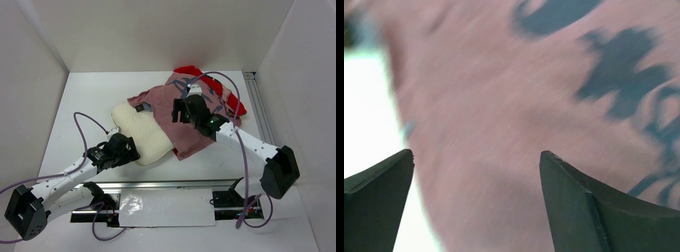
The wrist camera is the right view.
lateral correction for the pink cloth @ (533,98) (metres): right: 0.053
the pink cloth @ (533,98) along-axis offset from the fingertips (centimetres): 9.2
